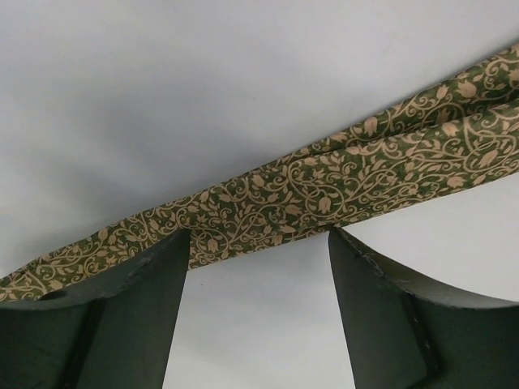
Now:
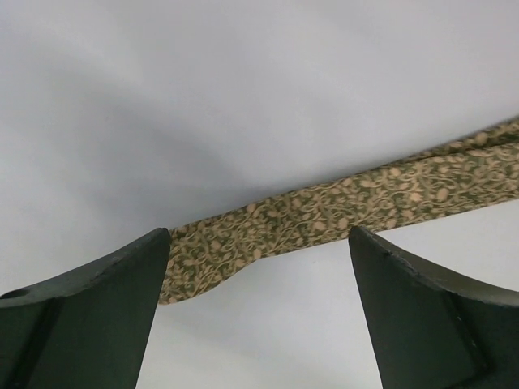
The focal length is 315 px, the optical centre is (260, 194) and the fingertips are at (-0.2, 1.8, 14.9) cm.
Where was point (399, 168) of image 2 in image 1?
[263, 176]
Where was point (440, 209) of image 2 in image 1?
[329, 221]
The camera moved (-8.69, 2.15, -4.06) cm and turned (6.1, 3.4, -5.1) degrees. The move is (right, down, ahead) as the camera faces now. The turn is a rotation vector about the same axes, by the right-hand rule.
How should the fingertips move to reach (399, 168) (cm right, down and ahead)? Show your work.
In image 1: (263, 176)
Lens distortion: small
Without the rotation = (263, 176) rotated by (-6.1, -3.4, 5.1) degrees = (244, 209)
Disparity in x = 244 - 399 = -155 px
Pixels from centre = 244 - 260 = -16 px
Depth = (focal length * move right - pixels from centre * move ahead) / disparity = (315 * (-8.69) - (-16) * (-4.06)) / (-155) = (-2737.35 - 64.96) / (-155) = -2802.31 / (-155) = 18.1 cm
Right of the camera = (x - centre x) * depth / focal length = (399 - 260) * 18.1 / 315 = 8.0 cm
Down from the camera = (y - centre y) * depth / focal length = (168 - 194) * 18.1 / 315 = -1.5 cm
From the fingertips = (right, down, depth) - fingertips = (8.0, -1.5, 18.1) - (-0.2, 1.8, 14.9) = (8.2, -3.3, 3.2) cm
If I closed now, would that point be between the fingertips? no
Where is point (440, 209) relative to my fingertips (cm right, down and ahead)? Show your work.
In image 1: (329, 221)
Lens distortion: small
Without the rotation = (329, 221) rotated by (-6.1, -3.4, 5.1) degrees = (306, 260)
Disparity in x = 306 - 440 = -134 px
Pixels from centre = 306 - 260 = 46 px
Depth = (focal length * move right - pixels from centre * move ahead) / disparity = (315 * (-8.69) - 46 * (-4.06)) / (-134) = (-2737.35 - (-186.76)) / (-134) = -2550.59 / (-134) = 19.0 cm
Right of the camera ~ 11.1 cm
Down from the camera ~ 0.9 cm
From the fingertips = (right, down, depth) - fingertips = (11.1, 0.9, 19.0) - (-0.2, 1.8, 14.9) = (11.3, -0.9, 4.1) cm
If I closed now, would that point be between the fingertips? no
